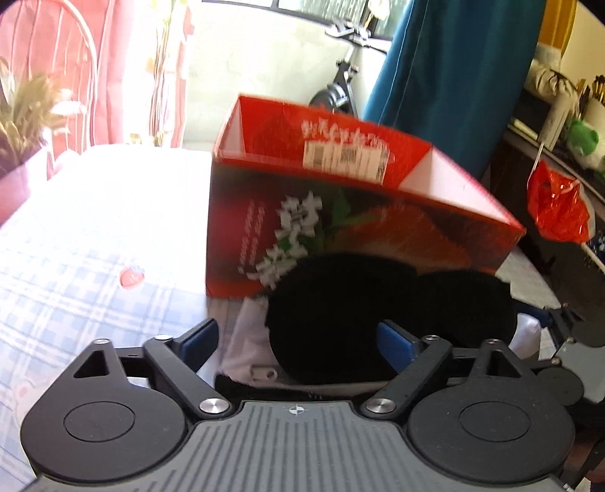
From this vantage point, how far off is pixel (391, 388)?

around 67 mm

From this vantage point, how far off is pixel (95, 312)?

around 187 mm

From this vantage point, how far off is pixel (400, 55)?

around 371 mm

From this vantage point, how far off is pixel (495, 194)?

around 741 mm

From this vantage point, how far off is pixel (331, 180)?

around 171 mm

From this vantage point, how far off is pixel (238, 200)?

around 174 mm

